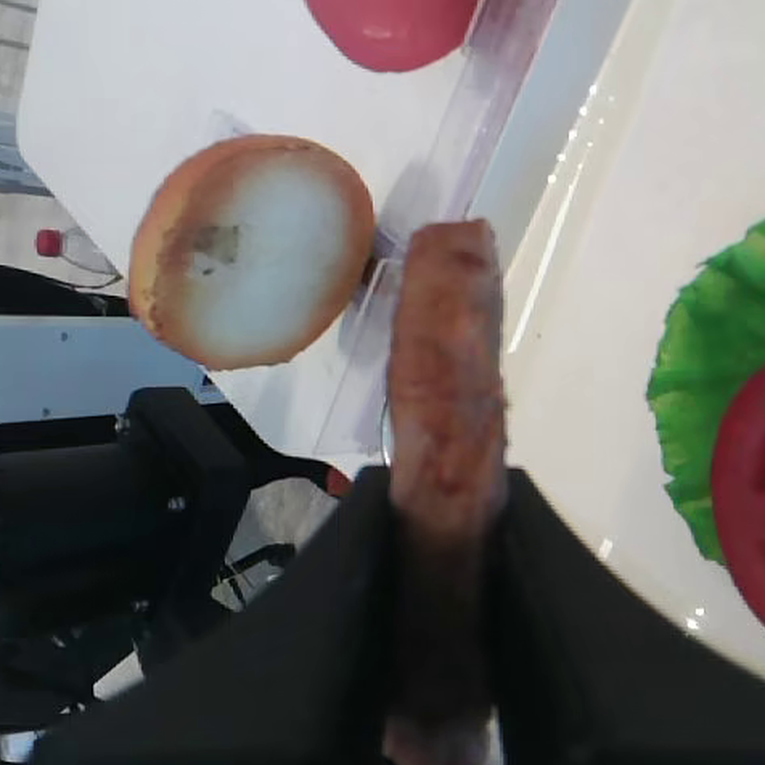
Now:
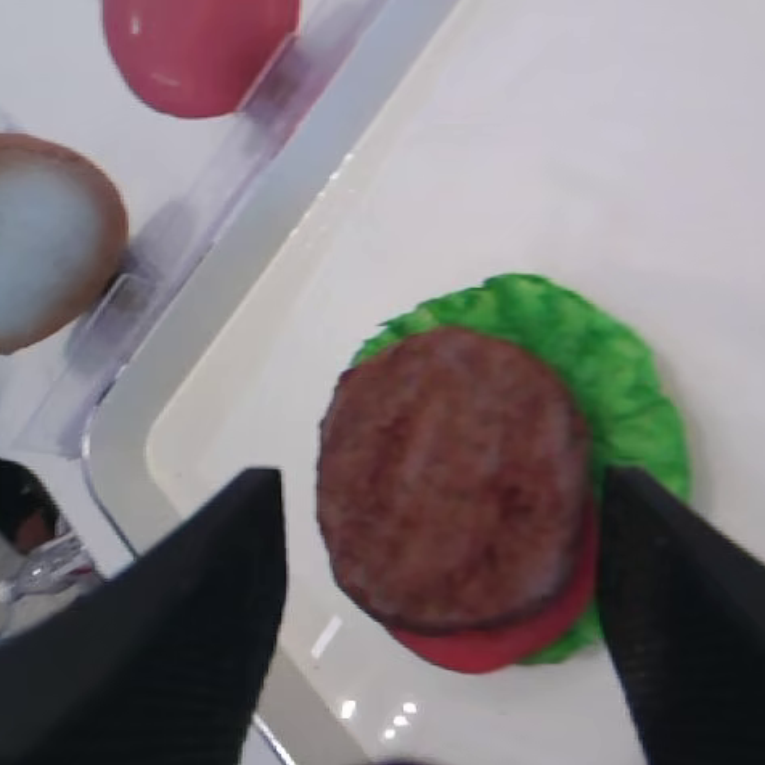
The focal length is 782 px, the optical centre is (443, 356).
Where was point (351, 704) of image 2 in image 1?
hidden
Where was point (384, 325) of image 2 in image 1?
[704, 265]
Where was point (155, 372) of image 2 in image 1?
hidden
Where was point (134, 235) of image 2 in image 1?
[379, 212]
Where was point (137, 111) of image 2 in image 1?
[355, 74]
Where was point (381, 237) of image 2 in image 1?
[668, 150]
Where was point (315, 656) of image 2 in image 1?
hidden
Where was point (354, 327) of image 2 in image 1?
[652, 270]
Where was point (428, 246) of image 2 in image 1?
[737, 148]
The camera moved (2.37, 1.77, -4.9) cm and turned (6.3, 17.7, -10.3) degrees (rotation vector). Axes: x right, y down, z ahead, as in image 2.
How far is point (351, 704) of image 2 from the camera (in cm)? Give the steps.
Same point in image 1: hidden, so can't triangulate
Estimated depth ~ 27.9 cm
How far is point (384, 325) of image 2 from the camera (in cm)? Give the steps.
Same point in image 1: (704, 265)
Lens distortion: small
With the camera's turn undone = (704, 265) rotated by (-6.3, -17.7, 10.3) degrees = (457, 378)
Disparity in x = 457 - 384 = 73 px
Pixels from centre = 457 - 443 = 14 px
Depth = (focal length * move right - pixels from centre * move ahead) / disparity = (782 * 2.37 - 14 * (-4.9)) / 73 = (1853.34 - (-68.6)) / 73 = 1921.94 / 73 = 26.3 cm
